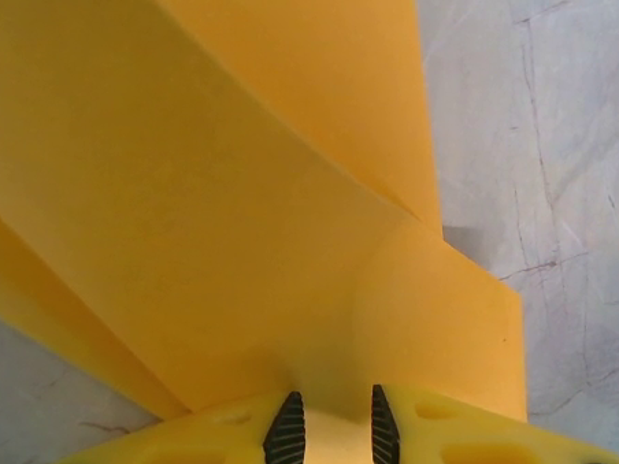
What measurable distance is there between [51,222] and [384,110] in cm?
4.8

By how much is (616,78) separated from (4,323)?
121 millimetres

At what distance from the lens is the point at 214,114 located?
68mm

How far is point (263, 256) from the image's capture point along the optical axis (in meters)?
0.079

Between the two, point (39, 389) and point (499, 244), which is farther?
point (499, 244)

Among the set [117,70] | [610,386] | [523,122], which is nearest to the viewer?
[117,70]

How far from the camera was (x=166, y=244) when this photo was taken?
0.234 feet

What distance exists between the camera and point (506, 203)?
0.348ft

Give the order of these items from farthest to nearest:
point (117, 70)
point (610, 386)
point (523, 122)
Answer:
point (610, 386) > point (523, 122) > point (117, 70)

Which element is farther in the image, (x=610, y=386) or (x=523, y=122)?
(x=610, y=386)

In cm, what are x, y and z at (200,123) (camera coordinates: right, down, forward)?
(-1.4, -1.4, 6.7)

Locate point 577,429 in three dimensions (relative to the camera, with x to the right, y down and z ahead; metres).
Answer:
(0.083, 0.061, 0.165)

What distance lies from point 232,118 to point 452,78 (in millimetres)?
39

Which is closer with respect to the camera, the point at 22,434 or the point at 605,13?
the point at 22,434

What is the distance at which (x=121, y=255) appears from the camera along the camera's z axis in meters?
0.068

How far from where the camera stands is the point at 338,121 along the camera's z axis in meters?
0.077

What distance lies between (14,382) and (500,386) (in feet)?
0.336

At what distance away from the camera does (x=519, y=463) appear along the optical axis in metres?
0.069

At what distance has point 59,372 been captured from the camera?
0.226ft

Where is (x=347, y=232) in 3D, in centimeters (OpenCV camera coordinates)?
(0.6, 0.0, 8.6)

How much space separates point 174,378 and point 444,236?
0.174 ft

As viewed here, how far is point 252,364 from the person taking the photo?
85 mm
